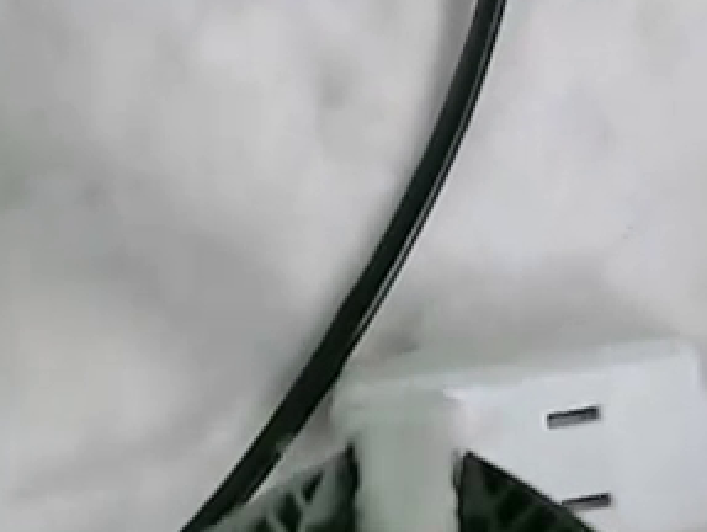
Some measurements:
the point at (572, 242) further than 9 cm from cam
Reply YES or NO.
YES

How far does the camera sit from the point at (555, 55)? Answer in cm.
About 14.8 cm from the camera.

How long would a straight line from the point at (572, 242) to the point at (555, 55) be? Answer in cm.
About 2.6 cm.

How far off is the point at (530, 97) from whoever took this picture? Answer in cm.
About 15.0 cm from the camera.

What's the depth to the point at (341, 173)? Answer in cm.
I'd say 15.3 cm.

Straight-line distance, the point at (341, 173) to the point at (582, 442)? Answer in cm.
5.3 cm

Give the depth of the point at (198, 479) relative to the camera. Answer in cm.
The camera is 16.6 cm from the point at (198, 479).

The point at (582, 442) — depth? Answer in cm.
16.2 cm or so.

